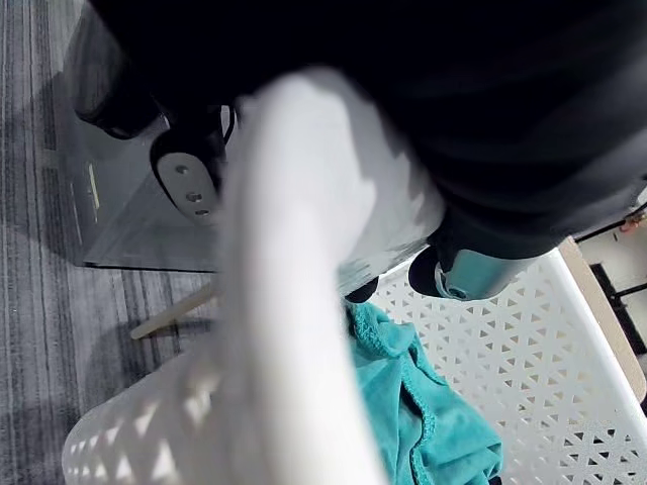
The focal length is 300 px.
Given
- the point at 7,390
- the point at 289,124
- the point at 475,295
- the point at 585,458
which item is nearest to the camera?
the point at 289,124

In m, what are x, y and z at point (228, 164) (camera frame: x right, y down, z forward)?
(-0.021, -0.018, 0.062)

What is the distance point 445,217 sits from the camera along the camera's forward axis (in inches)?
2.99

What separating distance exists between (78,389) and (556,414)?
67.8 centimetres

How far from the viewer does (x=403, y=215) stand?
0.229 feet

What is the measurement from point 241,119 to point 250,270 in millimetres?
29

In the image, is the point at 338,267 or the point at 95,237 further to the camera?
the point at 95,237

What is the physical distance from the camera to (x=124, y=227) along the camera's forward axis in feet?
1.75

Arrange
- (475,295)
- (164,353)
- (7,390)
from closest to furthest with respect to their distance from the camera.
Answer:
(475,295), (7,390), (164,353)

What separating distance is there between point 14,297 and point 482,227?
726 mm

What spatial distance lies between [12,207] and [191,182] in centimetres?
72.2

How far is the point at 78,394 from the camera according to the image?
520 mm

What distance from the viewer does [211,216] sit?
0.11 metres

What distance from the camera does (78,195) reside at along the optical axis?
63.5 centimetres

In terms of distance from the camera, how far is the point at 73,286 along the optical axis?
57.8 cm

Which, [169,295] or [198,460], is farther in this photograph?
[169,295]

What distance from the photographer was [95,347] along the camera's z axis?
564 millimetres

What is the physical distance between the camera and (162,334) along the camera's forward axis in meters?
0.66

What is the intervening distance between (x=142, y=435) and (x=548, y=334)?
0.779 feet

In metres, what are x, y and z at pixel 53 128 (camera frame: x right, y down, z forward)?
(-0.622, -0.278, 0.677)

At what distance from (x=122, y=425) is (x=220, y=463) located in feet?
0.08

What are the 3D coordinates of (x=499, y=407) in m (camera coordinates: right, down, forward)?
(0.126, 0.116, 0.229)

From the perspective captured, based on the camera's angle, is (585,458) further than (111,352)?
No
